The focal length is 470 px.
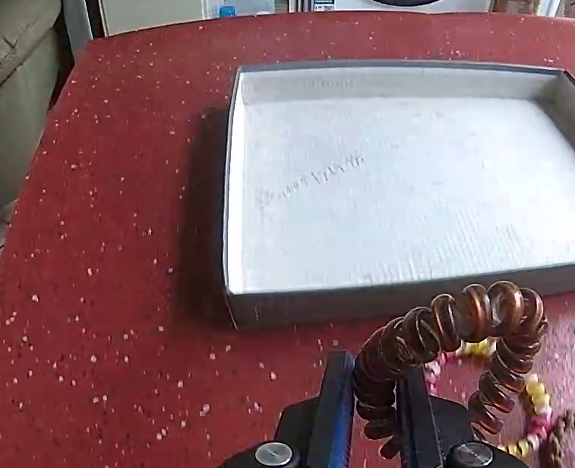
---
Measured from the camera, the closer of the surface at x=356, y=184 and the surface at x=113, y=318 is the surface at x=113, y=318.
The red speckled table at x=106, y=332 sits 0.248m from the camera.
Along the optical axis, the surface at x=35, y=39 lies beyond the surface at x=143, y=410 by 0.601m.
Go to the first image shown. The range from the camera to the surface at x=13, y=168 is 0.886m.
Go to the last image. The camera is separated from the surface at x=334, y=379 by 0.101m.
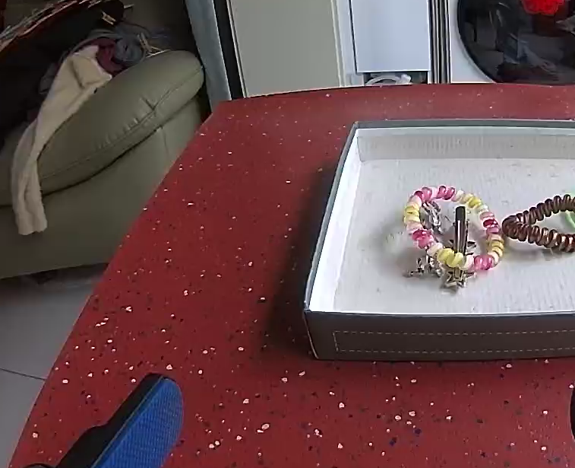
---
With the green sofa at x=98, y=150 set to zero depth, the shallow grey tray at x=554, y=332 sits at -0.736m.
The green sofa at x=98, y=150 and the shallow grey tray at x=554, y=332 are 0.929m apart.
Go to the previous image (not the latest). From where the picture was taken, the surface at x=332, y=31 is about 0.467m away.
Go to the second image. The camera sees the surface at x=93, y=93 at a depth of 0.986m.
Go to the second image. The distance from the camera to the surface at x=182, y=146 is 1.082m.
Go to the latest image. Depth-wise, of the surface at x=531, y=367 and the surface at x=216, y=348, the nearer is the surface at x=531, y=367.
